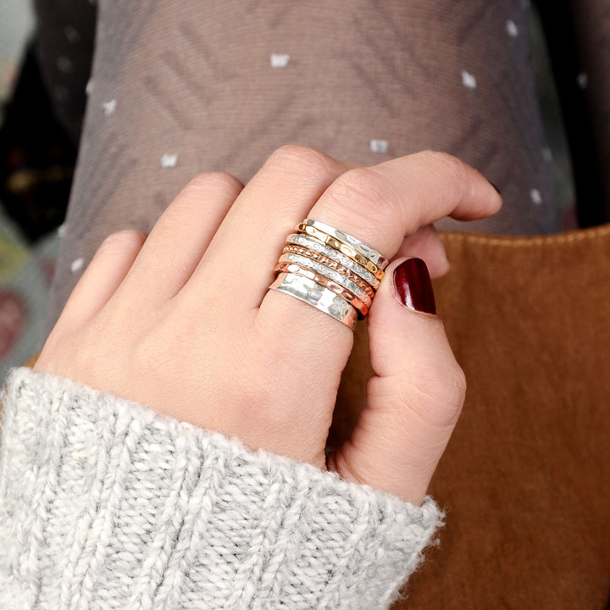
1. I wonder if point (320, 52) is further away from the camera than the stacked ring at pixel (329, 271). Reply YES or NO.
YES
2. camera to the thin gold band at pixel (325, 285) distance pls
(Unit: cm)
About 17.6 cm from the camera.
3. How far back from the lens is point (583, 372) in cm?
I'd estimate 22.5 cm.
4. the camera and point (251, 11) less than 10 cm apart? Reply YES or NO.
NO
5. Point (111, 389) to the stacked ring at pixel (329, 271), how far in cm?
About 5.0 cm, straight-line.
6. Give me the range from the camera to point (111, 389). (Unit: cm)
I'd estimate 17.9 cm.
